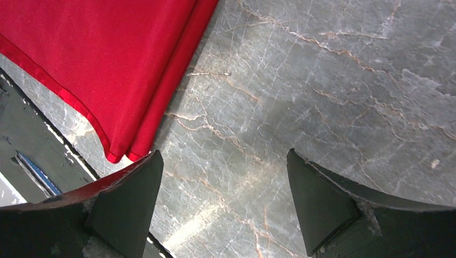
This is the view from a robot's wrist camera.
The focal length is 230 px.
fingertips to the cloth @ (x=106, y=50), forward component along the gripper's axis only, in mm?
The cloth @ (x=106, y=50) is 90 mm ahead.
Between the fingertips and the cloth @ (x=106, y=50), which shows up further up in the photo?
The cloth @ (x=106, y=50) is further up in the photo.
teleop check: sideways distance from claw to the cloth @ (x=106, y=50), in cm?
Maybe 9.8 cm left.
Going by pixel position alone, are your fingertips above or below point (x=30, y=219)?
In the photo, the fingertips are above point (x=30, y=219).
